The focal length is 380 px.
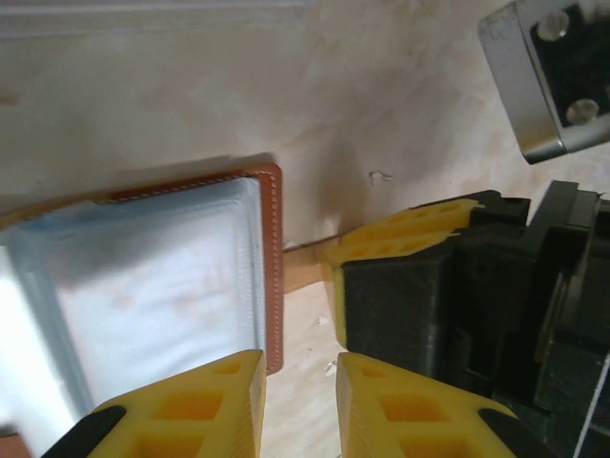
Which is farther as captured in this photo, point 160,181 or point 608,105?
point 160,181

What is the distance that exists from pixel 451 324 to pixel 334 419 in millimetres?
166

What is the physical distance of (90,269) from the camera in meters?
0.100

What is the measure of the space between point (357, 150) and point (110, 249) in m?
0.105

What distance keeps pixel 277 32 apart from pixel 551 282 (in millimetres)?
111

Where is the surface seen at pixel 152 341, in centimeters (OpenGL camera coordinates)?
(-4.8, -3.5, -12.2)

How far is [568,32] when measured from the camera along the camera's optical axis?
81 mm

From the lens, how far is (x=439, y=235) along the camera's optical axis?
12.3cm

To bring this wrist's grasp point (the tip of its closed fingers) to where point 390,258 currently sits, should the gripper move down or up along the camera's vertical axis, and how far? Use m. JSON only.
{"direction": "up", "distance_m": 0.026}

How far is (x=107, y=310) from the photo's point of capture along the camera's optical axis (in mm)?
108

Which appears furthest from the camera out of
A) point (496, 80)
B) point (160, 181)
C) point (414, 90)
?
point (414, 90)

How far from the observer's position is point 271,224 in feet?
0.480

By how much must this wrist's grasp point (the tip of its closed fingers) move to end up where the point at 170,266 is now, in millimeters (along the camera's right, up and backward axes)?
(-40, 24, -21)

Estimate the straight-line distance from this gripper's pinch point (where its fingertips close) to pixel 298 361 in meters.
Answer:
0.110

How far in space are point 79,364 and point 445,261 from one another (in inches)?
4.36

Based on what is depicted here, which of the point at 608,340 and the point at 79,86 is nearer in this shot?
the point at 608,340

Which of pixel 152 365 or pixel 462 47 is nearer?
pixel 152 365

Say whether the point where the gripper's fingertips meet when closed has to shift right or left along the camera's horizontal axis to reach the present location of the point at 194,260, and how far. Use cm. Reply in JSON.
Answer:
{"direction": "left", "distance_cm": 3.4}

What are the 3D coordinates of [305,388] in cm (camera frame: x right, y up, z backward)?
(0.4, -8.9, -21.3)

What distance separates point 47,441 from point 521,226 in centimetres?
17.4

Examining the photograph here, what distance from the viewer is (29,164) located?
0.096 metres

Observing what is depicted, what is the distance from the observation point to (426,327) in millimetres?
112

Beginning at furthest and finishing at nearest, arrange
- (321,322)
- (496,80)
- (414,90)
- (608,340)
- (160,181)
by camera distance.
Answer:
(321,322) > (414,90) > (160,181) > (496,80) > (608,340)

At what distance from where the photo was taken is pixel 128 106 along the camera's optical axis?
104 millimetres

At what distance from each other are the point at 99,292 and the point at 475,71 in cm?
19.1

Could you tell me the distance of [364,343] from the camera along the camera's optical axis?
13.3cm

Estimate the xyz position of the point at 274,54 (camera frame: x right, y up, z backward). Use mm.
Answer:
(-8, 58, -122)
